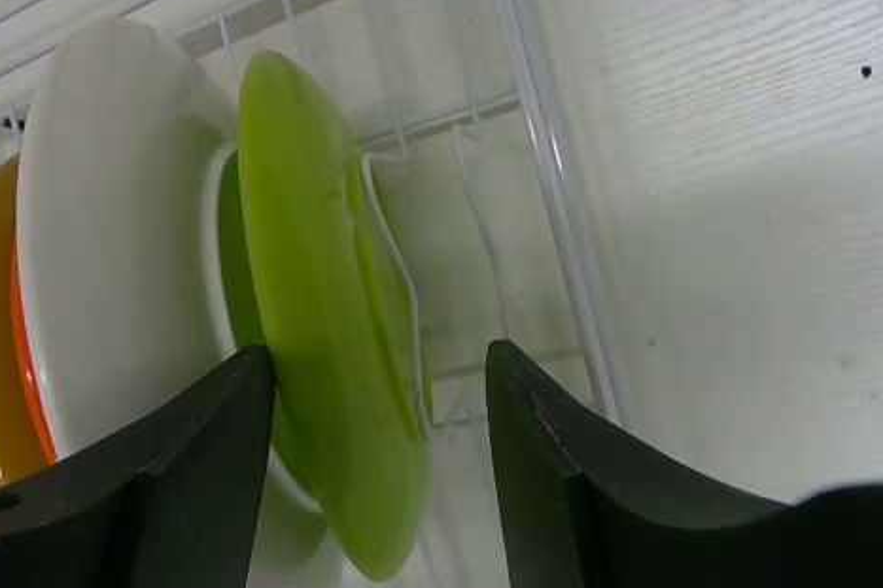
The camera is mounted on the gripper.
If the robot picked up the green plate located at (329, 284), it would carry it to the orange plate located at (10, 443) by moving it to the left in the frame.
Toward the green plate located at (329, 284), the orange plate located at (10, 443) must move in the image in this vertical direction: up.
